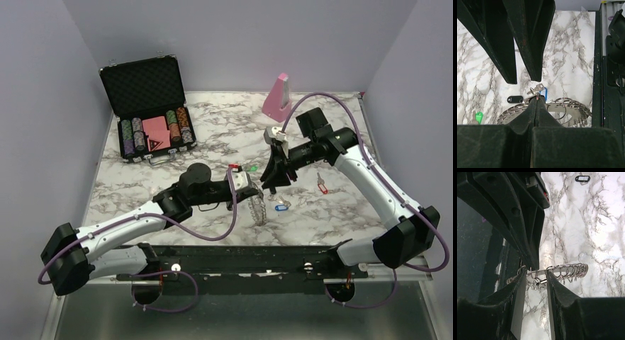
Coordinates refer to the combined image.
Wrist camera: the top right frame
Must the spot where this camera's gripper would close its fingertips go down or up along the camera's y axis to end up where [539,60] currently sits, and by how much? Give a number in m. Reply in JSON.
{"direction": "up", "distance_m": 0.042}

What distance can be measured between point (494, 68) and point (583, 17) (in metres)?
0.399

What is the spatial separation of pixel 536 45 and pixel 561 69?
0.318m

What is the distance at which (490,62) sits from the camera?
47.8 centimetres

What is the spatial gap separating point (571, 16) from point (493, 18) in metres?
0.518

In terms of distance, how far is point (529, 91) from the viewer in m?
0.363

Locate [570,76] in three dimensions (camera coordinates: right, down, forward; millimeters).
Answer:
(89, -23, 414)

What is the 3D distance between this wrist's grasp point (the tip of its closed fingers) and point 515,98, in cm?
25.1

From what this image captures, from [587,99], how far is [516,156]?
34.6 cm

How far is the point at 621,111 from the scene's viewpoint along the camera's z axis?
0.345 meters

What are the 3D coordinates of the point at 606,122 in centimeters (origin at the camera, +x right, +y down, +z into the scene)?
(16.2, 9.5, 33.7)

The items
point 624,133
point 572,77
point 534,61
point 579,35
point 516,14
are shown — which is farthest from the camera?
point 579,35

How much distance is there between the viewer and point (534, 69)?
4.68 inches

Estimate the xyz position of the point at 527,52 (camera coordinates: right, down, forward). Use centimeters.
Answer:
(-1.1, -2.5, 11.0)

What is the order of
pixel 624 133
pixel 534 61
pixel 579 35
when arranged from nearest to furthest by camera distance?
1. pixel 534 61
2. pixel 624 133
3. pixel 579 35

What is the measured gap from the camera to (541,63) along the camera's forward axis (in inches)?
4.97

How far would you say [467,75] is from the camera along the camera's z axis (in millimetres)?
459

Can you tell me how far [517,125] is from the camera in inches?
3.09

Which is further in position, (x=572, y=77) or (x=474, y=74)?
(x=474, y=74)

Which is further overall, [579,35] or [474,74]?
[579,35]

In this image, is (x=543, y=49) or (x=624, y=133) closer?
(x=543, y=49)

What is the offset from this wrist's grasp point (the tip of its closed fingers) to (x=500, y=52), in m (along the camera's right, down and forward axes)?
(-0.033, -0.049, -0.024)

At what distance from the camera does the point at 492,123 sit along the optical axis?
0.366m

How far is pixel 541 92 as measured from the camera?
39.4 cm

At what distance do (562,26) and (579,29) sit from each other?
0.065 meters

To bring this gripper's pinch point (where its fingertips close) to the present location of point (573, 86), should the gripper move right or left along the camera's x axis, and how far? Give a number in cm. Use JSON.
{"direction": "right", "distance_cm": 9.7}

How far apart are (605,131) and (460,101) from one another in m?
0.460
